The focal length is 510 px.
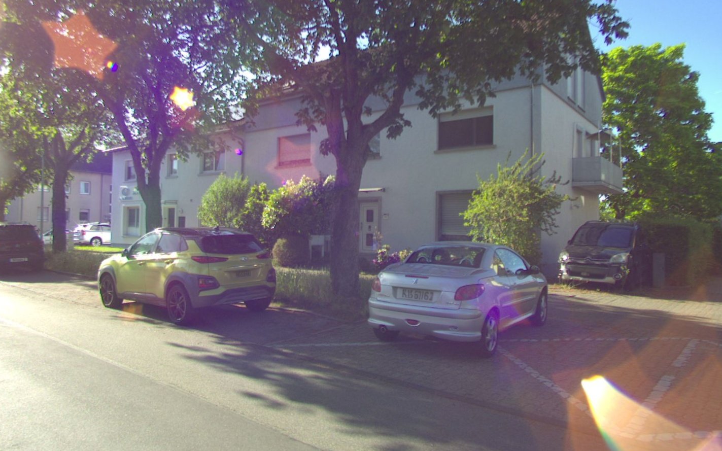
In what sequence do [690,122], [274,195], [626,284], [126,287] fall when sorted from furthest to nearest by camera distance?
1. [690,122]
2. [274,195]
3. [626,284]
4. [126,287]

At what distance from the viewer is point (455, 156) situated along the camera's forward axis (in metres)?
17.8

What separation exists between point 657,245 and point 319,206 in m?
11.0

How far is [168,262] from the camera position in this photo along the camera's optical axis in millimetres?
8259

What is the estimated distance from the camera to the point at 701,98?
27766mm

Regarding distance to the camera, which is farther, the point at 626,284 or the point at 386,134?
the point at 626,284

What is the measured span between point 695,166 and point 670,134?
9.08 feet

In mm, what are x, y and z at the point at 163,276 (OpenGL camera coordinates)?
(-3333, -832, -8349)

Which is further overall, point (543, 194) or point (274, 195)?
point (274, 195)

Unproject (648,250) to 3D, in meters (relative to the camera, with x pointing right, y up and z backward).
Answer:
(7.86, -0.66, -14.47)

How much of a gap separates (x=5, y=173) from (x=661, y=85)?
1386 inches

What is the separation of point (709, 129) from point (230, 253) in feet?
105

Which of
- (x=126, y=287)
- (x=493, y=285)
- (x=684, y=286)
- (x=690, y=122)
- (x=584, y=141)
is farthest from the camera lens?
(x=690, y=122)

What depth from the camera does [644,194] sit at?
3084 centimetres

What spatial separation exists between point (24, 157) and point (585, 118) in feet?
82.4

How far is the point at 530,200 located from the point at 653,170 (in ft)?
51.2

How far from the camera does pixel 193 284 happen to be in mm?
7825

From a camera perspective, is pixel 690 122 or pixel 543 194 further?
pixel 690 122

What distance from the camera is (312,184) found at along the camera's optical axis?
20.5m

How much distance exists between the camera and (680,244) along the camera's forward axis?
46.5 ft

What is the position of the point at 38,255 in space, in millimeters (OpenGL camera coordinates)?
(-10451, -969, -15812)

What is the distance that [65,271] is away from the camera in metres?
16.3

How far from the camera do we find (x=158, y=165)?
46.9ft
